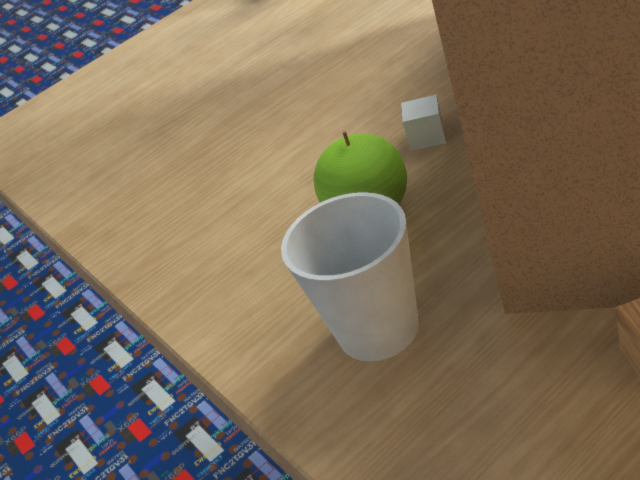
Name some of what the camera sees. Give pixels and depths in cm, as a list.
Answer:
- cup [366, 294]: 43.1 cm

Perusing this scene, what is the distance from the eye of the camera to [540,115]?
0.38 metres

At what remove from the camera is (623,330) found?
1.344 feet

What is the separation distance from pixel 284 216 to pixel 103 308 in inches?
59.74

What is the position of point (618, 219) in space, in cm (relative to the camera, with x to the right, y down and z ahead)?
(14.6, -1.0, 41.1)

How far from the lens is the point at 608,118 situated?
0.38 m

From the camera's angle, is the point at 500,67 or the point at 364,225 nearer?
the point at 500,67

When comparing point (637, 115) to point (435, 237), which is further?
point (435, 237)

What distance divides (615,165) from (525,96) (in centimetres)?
5.6

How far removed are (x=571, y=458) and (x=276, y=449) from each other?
0.15m

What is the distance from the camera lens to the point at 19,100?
3140 millimetres

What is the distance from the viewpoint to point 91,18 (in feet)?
11.72

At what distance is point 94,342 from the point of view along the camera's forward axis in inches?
76.37

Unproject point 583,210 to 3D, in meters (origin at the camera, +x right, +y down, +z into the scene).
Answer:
(0.129, -0.014, 0.412)

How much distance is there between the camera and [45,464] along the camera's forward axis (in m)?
1.70

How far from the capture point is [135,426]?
1700 mm

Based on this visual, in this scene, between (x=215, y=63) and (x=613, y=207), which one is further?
(x=215, y=63)

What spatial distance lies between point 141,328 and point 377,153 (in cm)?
20.0
